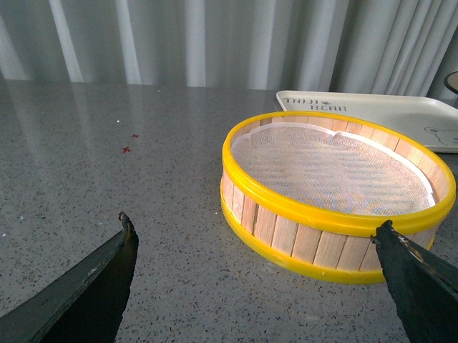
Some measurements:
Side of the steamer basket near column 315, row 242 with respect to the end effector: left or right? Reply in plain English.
Relative to the gripper, the steamer basket near column 315, row 242 is on the right.
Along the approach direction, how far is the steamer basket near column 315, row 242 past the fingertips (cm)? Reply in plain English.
Looking down the gripper's axis, the fingertips are behind the steamer basket near column 315, row 242 by 8.3 cm.
